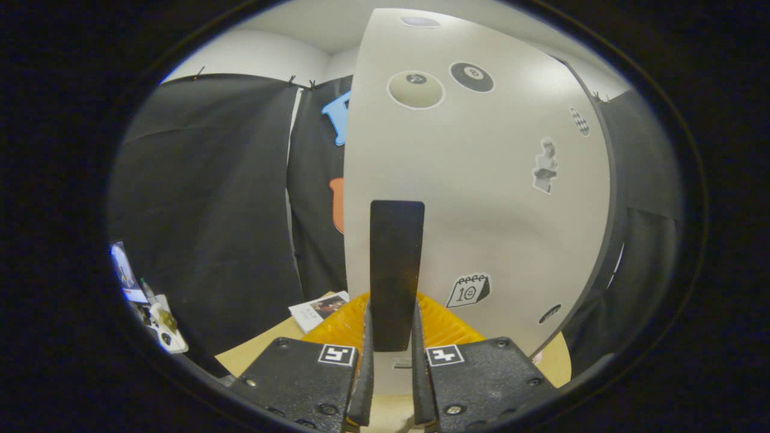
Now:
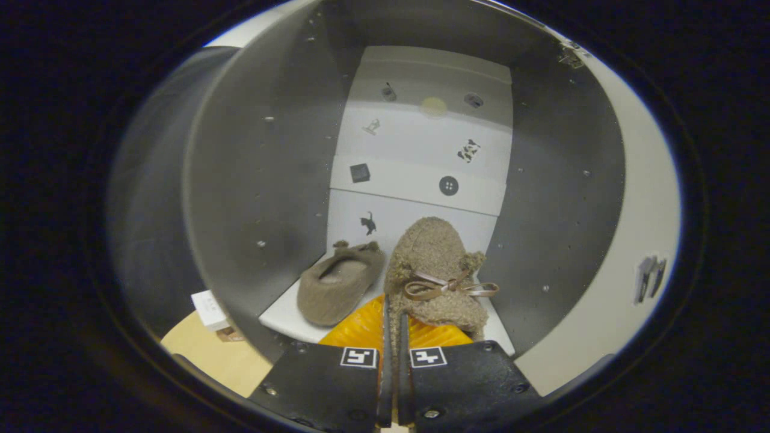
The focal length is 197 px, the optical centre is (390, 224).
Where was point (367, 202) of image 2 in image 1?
hidden
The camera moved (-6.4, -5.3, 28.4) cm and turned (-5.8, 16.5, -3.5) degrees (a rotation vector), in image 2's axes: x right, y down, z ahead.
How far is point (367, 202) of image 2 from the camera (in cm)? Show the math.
Match in image 1: hidden, so can't triangulate
Depth by eye ≈ 37.3 cm
